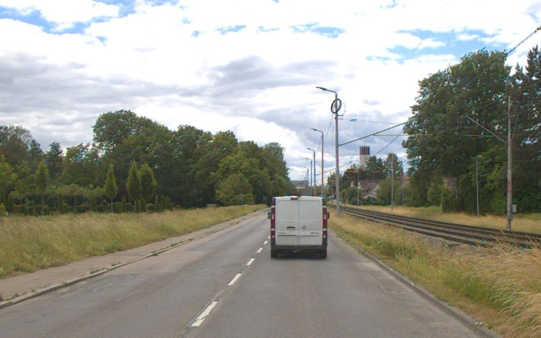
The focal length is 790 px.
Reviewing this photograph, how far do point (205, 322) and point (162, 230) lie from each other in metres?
32.9

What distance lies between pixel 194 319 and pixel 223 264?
12.0 m

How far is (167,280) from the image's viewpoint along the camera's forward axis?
60.2ft

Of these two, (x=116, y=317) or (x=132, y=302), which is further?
(x=132, y=302)

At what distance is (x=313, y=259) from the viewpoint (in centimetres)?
2487

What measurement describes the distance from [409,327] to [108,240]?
20655mm

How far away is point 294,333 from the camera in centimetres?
1009

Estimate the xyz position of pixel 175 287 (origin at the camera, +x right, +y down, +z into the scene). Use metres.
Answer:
(-2.00, 2.39, 16.67)

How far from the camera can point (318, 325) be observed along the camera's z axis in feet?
35.7

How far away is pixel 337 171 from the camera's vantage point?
5294 cm

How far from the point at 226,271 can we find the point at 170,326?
965 cm

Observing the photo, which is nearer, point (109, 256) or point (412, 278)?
point (412, 278)

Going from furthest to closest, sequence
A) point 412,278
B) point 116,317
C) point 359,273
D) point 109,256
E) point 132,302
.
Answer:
point 109,256 > point 359,273 > point 412,278 > point 132,302 > point 116,317

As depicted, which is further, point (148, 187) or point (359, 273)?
point (148, 187)

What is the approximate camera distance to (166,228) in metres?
44.2

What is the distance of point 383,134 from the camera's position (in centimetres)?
5285

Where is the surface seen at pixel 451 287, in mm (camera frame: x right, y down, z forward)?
(3352, 2086, 14398)

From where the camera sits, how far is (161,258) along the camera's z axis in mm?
26506

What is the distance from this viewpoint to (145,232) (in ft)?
121

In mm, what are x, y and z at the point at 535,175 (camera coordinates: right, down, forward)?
(25440, 559, 74825)

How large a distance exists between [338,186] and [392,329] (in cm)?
4254

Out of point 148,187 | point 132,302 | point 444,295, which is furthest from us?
point 148,187

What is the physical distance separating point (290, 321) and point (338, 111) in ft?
140
